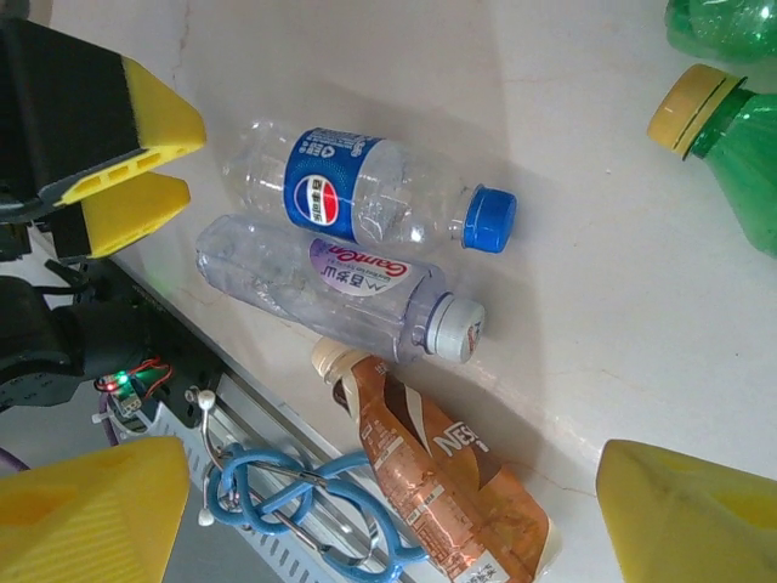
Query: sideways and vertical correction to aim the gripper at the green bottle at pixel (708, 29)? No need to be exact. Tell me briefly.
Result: About 110 mm right and 80 mm up.
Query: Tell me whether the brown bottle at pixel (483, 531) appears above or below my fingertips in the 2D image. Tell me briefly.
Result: In the 2D image, the brown bottle at pixel (483, 531) is below the fingertips.
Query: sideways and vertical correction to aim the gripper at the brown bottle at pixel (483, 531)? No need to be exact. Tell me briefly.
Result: About 41 mm right and 118 mm down.
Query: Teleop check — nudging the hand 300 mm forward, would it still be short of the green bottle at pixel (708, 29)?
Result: no
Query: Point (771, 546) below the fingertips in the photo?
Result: Yes.
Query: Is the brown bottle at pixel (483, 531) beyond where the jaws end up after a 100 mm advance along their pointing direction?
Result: no
